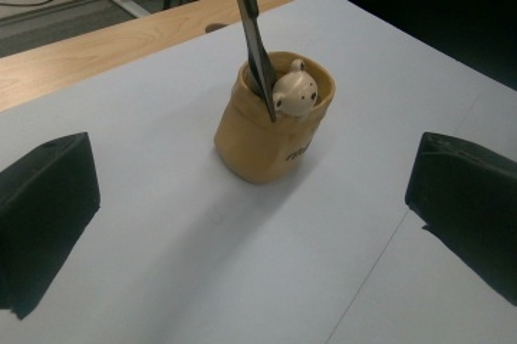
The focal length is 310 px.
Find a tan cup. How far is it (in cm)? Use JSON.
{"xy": [260, 146], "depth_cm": 22.7}
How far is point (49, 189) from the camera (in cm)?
6.7
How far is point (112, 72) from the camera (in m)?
0.31
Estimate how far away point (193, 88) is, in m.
0.32
